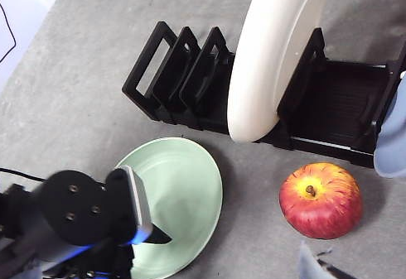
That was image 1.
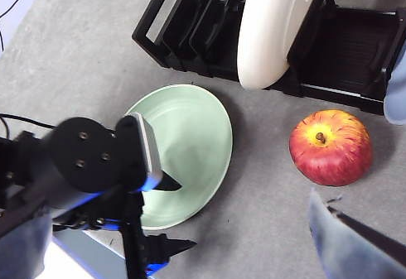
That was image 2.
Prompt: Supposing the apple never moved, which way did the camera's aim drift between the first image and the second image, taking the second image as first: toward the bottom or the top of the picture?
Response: the top

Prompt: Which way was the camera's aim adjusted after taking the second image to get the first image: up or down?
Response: up

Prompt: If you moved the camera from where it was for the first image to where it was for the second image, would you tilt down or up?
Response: down

